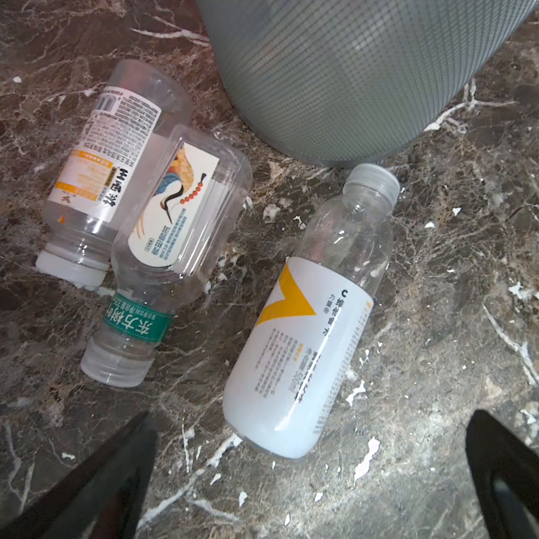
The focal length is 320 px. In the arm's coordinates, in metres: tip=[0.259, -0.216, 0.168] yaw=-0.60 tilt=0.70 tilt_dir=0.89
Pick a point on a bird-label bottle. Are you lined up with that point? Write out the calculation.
Bird-label bottle: at (169, 238)
Spot straight below the gripper: (295, 382)
Gap right in the image ≈ -0.079 m
Gap up in the image ≈ 0.079 m
Image right, in the arm's axes = (cos(yaw), sin(yaw)) = (cos(-0.60), sin(-0.60)) = (0.825, -0.565)
Image up, in the arm's axes = (-sin(yaw), cos(yaw)) = (0.565, 0.825)
Move = gap right · image right + gap up · image up = -0.079 · (0.825, -0.565) + 0.079 · (0.565, 0.825) = (-0.021, 0.110) m
New position = tip + move = (0.259, -0.216) + (-0.021, 0.110) = (0.238, -0.106) m
Length of the move = √((-0.021)² + 0.110²) = 0.112 m
Lined up (within 0.02 m)? 0.112 ≥ 0.02, so no
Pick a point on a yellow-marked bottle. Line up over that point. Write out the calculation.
Yellow-marked bottle: at (306, 317)
Spot straight below the gripper: (295, 382)
Gap right in the image ≈ 0.007 m
Gap up in the image ≈ 0.034 m
Image right, in the arm's axes = (cos(yaw), sin(yaw)) = (cos(-0.60), sin(-0.60)) = (0.825, -0.565)
Image up, in the arm's axes = (-sin(yaw), cos(yaw)) = (0.565, 0.825)
Move = gap right · image right + gap up · image up = 0.007 · (0.825, -0.565) + 0.034 · (0.565, 0.825) = (0.025, 0.024) m
New position = tip + move = (0.259, -0.216) + (0.025, 0.024) = (0.284, -0.192) m
Length of the move = √(0.025² + 0.024²) = 0.035 m
Already lined up (within 0.02 m)? 0.035 ≥ 0.02, so no
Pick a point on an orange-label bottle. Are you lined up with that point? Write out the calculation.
Orange-label bottle: at (105, 170)
Spot straight below the gripper: (295, 382)
Gap right in the image ≈ -0.124 m
Gap up in the image ≈ 0.122 m
Image right, in the arm's axes = (cos(yaw), sin(yaw)) = (cos(-0.60), sin(-0.60)) = (0.825, -0.565)
Image up, in the arm's axes = (-sin(yaw), cos(yaw)) = (0.565, 0.825)
Move = gap right · image right + gap up · image up = -0.124 · (0.825, -0.565) + 0.122 · (0.565, 0.825) = (-0.033, 0.171) m
New position = tip + move = (0.259, -0.216) + (-0.033, 0.171) = (0.226, -0.045) m
Length of the move = √((-0.033)² + 0.171²) = 0.174 m
Lined up (within 0.02 m)? 0.174 ≥ 0.02, so no
